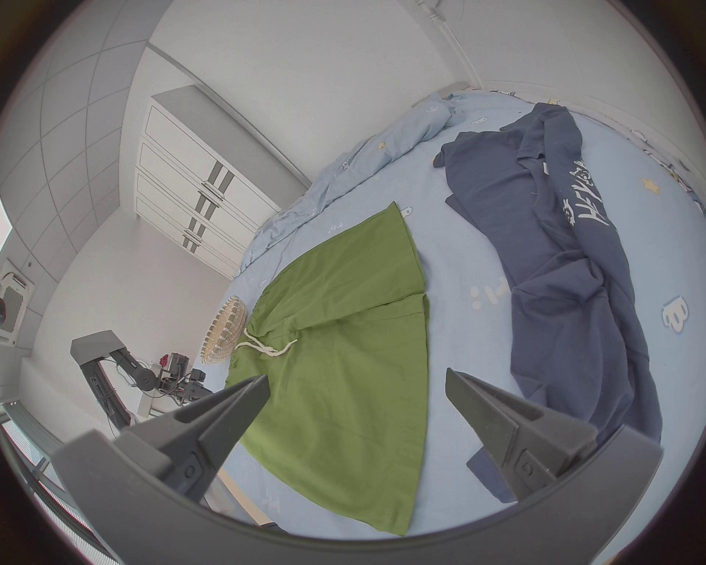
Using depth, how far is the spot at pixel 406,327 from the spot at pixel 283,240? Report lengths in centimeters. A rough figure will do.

84cm

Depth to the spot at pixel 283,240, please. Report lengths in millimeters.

903mm

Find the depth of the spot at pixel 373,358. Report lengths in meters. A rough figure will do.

0.23m

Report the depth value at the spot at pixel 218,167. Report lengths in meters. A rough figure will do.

1.13m

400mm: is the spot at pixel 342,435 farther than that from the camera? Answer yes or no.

no

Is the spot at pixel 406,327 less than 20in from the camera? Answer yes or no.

yes

